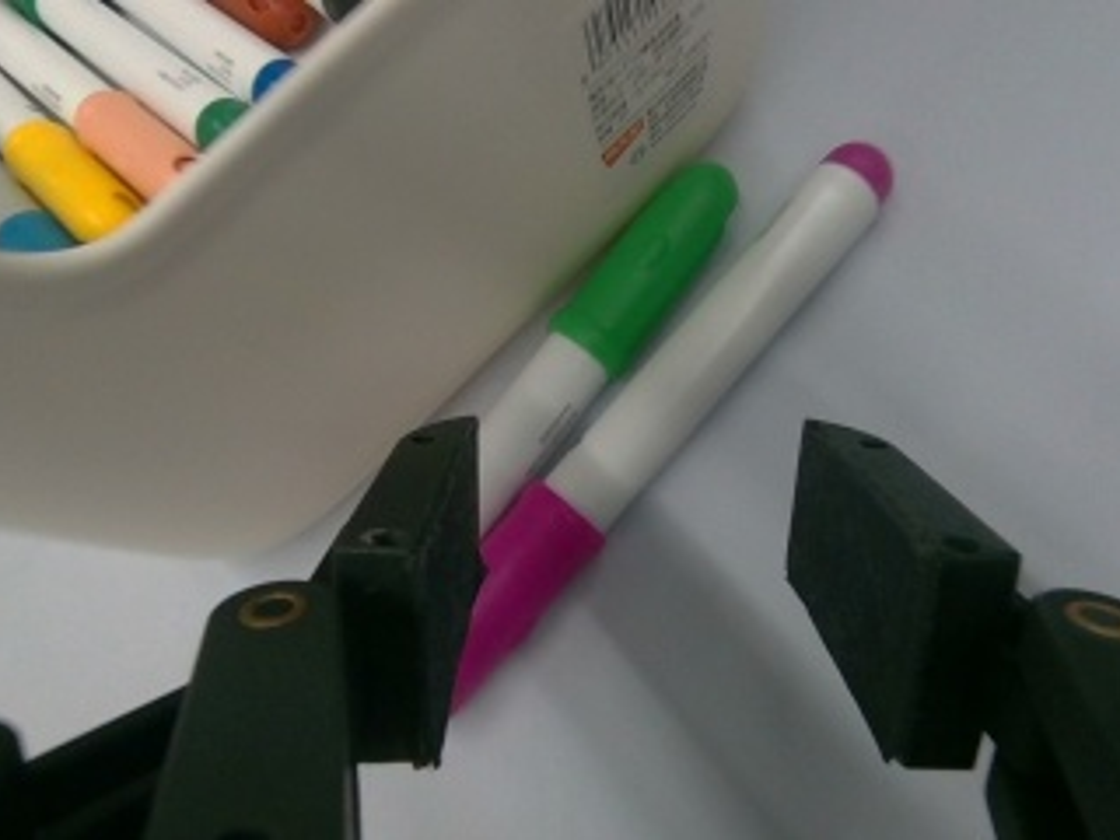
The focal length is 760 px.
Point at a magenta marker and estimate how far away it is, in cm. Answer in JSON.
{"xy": [544, 540], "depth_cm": 13.2}
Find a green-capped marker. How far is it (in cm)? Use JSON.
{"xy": [603, 327], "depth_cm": 14.2}
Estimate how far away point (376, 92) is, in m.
0.084
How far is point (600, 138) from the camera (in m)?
0.122
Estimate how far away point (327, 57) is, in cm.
7.7
